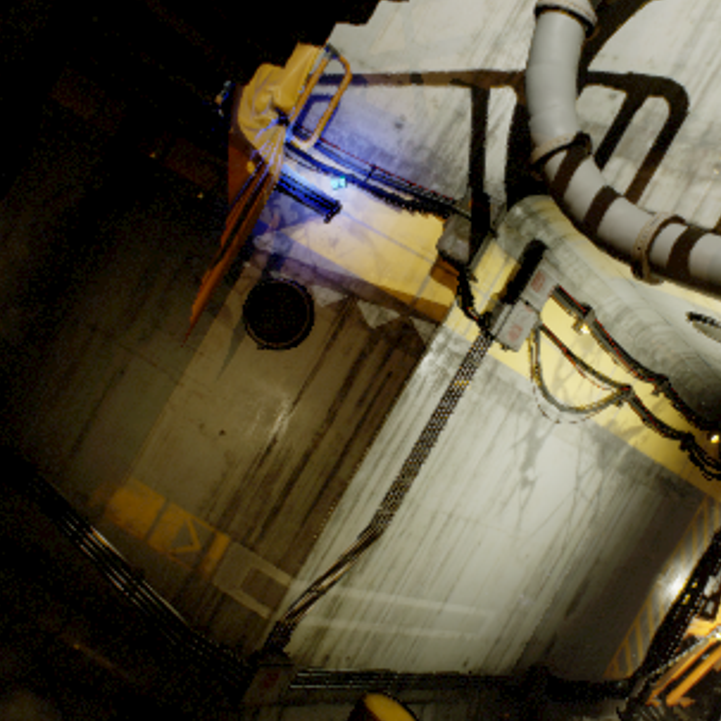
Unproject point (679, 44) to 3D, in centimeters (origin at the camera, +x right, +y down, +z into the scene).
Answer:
(330, -327, 753)

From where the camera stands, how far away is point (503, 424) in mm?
9999

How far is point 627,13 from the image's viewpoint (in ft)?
26.6

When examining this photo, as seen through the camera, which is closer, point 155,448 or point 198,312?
point 198,312

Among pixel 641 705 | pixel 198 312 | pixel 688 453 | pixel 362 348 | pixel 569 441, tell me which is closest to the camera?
pixel 198 312

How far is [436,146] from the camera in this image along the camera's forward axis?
8.64 meters

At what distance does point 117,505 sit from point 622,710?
1333 cm

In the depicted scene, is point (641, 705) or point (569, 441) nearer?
point (569, 441)

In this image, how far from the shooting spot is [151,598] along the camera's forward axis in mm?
8928

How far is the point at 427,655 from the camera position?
11.1m

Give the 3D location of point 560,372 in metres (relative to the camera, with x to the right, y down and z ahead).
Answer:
(2.80, 0.15, 10.35)

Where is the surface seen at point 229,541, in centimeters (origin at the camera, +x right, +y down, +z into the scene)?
(-145, 205, 887)

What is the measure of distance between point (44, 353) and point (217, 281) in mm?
2682

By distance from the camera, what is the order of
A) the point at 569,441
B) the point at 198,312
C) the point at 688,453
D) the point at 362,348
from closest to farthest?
1. the point at 198,312
2. the point at 362,348
3. the point at 569,441
4. the point at 688,453

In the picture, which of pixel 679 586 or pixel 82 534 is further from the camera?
pixel 679 586

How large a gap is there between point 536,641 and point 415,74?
9594mm

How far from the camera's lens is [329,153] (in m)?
8.78

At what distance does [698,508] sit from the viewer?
15443 millimetres

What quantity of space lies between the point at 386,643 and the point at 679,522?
25.6 feet

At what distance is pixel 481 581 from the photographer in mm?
11214

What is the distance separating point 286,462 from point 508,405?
3.05 meters

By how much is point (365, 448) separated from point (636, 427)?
19.3 ft

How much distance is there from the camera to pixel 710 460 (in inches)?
585
